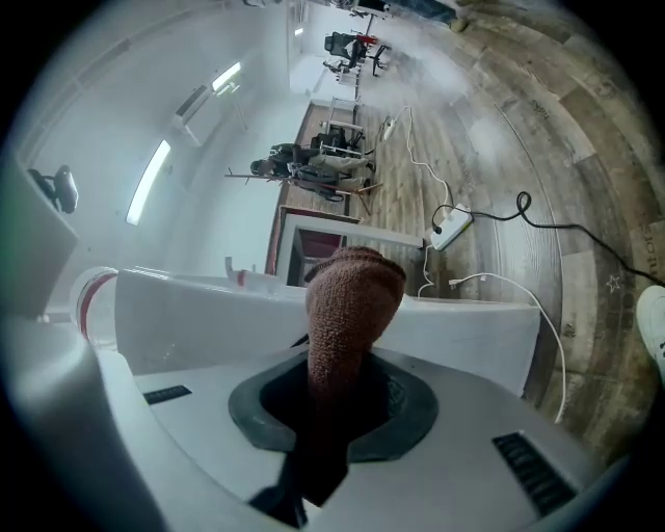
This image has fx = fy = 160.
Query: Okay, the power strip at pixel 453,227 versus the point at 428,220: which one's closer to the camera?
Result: The power strip at pixel 453,227
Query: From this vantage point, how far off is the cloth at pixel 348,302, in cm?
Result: ~8.0 cm
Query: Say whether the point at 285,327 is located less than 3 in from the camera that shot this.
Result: No
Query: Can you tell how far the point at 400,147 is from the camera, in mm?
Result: ~1071 mm
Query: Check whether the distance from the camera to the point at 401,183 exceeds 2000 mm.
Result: No
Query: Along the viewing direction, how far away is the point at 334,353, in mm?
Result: ~75 mm
